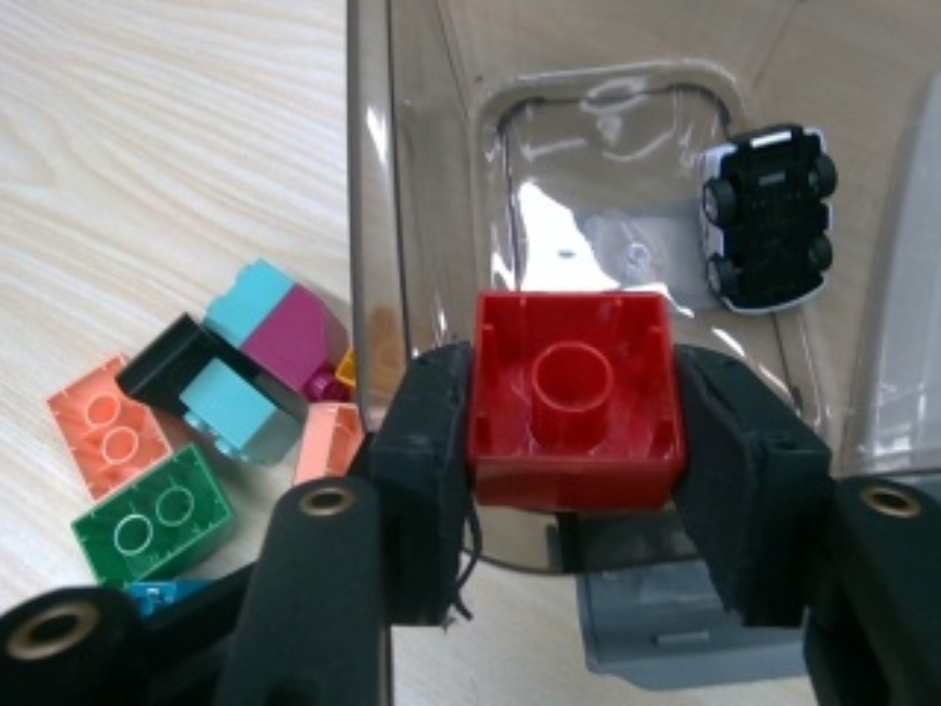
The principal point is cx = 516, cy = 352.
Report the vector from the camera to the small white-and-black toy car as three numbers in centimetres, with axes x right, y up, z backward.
8.9, 4.7, -22.2
